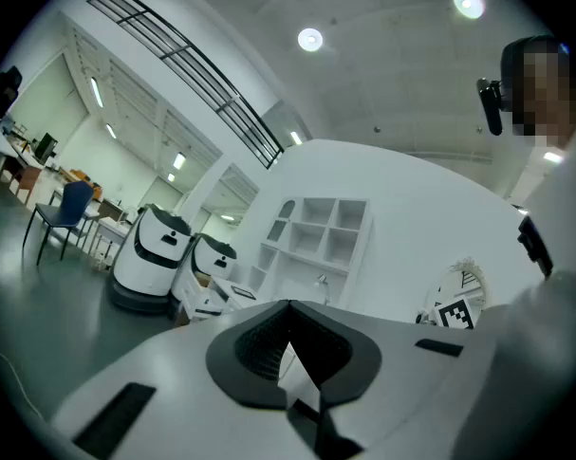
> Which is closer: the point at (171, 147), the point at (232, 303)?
point at (232, 303)
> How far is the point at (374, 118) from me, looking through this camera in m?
3.1
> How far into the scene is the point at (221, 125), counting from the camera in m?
2.0
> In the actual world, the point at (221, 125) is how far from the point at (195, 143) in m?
1.0
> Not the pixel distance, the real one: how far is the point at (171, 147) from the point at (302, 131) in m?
3.6
